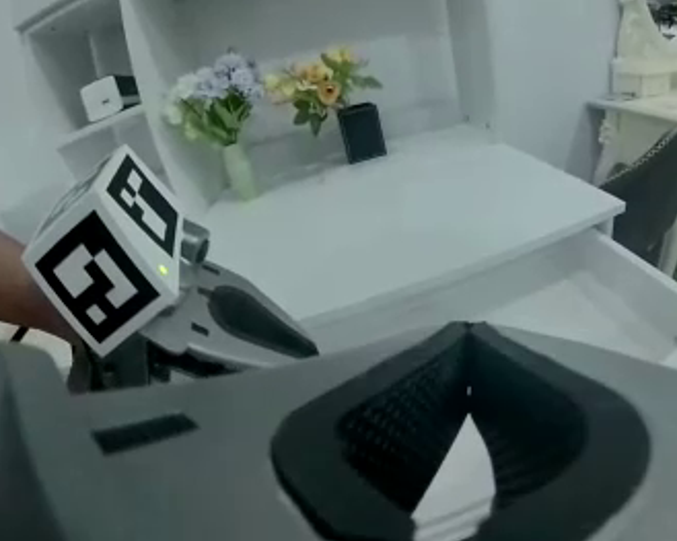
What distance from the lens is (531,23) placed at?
0.584 metres

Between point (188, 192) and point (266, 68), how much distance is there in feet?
1.169

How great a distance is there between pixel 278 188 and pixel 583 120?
102.2 centimetres

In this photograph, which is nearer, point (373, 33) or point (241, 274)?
point (241, 274)

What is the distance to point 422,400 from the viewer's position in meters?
0.085

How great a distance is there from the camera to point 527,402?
0.071 meters

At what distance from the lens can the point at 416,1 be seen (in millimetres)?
596

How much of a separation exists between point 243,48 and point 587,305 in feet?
3.020

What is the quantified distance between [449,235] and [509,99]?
675 mm

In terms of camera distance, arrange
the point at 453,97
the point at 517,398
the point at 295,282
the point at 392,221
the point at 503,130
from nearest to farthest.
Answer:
the point at 517,398 → the point at 295,282 → the point at 392,221 → the point at 503,130 → the point at 453,97

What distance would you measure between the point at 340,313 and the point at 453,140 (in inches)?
21.29

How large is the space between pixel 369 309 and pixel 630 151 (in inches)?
39.32

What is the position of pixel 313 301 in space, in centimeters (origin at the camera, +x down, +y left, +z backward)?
(3.4, 2.8, -37.6)

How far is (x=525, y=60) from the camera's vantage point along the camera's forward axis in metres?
0.655

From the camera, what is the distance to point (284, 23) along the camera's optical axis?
65.4cm

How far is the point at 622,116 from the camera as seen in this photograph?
607 millimetres

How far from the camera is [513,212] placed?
0.373 metres

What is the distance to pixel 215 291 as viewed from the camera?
0.249m

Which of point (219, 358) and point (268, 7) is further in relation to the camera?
point (268, 7)

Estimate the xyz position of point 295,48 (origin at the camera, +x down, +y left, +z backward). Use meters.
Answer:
(-0.534, 0.151, -0.689)

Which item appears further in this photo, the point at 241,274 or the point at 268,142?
the point at 268,142

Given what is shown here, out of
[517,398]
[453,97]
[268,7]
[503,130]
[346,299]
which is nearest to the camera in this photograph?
[517,398]

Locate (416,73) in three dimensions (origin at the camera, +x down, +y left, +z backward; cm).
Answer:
(-52.6, -17.8, -71.2)
